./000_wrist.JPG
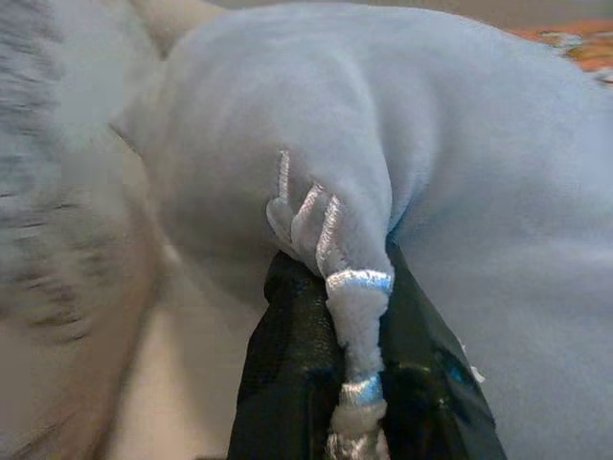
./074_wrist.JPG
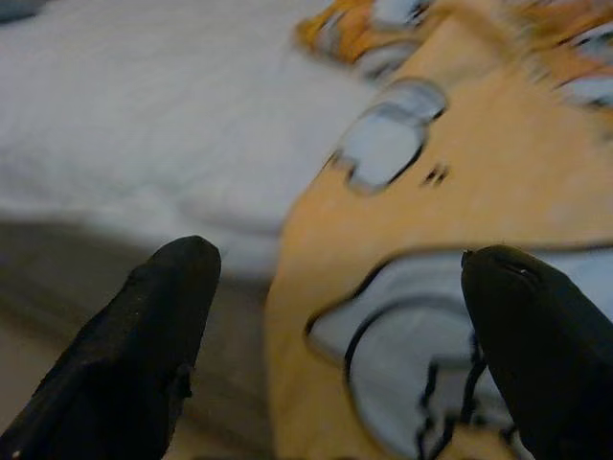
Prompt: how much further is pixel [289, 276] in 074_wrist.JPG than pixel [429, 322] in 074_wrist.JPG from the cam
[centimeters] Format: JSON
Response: {"value_cm": 4.1}

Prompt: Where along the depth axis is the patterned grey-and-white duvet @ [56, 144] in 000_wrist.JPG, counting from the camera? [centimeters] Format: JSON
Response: {"value_cm": 31.3}

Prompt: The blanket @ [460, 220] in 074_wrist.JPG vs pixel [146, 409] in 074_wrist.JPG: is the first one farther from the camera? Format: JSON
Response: {"value": true}

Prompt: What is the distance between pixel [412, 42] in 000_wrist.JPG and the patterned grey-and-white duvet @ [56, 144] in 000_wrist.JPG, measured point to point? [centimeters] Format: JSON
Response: {"value_cm": 30.3}

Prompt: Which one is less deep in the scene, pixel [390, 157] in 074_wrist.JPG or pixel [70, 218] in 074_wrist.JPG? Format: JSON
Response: {"value": "pixel [390, 157] in 074_wrist.JPG"}

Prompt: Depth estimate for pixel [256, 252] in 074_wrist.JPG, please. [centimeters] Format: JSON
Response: {"value_cm": 33.4}

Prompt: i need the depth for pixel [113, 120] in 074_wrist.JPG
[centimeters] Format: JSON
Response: {"value_cm": 49.7}

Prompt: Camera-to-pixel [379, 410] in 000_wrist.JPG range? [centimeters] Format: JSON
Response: {"value_cm": 6.1}

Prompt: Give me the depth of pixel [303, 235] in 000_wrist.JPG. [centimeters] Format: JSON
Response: {"value_cm": 6.9}

